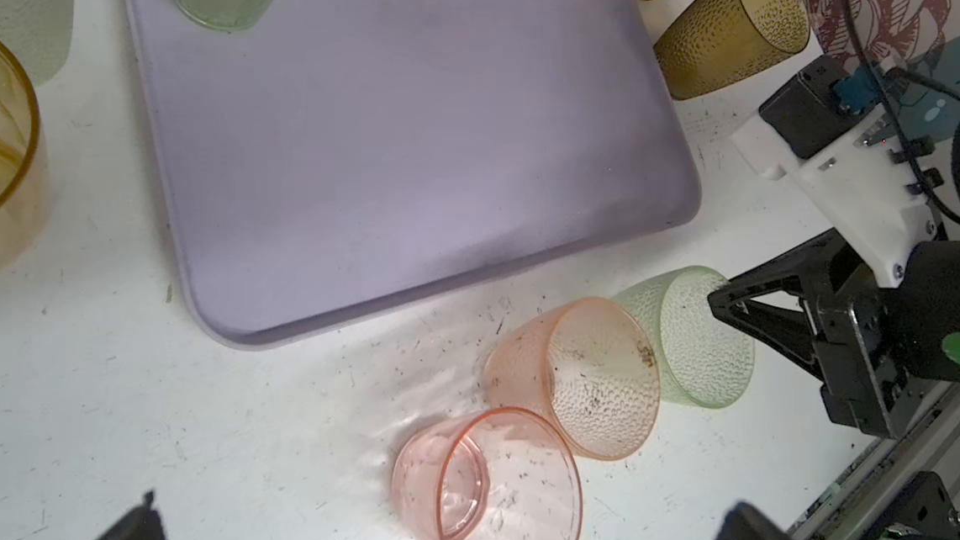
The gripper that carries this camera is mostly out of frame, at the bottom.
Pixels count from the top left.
Must the end effector translate rightward to align with the pale green tumbler seen at column 693, row 336?
yes
In the direction the gripper is pointing, how far off is the peach tumbler seen at column 573, row 374 (cm)?
19.8
Along the approach direction, how far is the pale green tumbler seen at column 693, row 336 past the fingertips (cm)?
19.1
Estimate how far the peach tumbler seen at column 573, row 374 sits to the left or right of the gripper tips. Report lengths in cm.
8.3 to the right
